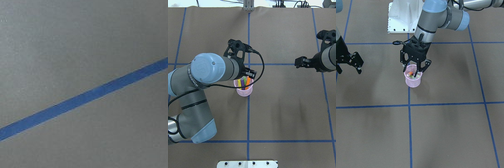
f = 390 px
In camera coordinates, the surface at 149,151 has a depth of 14 inches.
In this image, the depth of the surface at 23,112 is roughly 13 inches.
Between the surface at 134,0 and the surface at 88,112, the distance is 6 inches.
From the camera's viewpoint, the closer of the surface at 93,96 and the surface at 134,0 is the surface at 93,96.
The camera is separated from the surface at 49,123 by 13 inches.
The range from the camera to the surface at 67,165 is 13 inches.
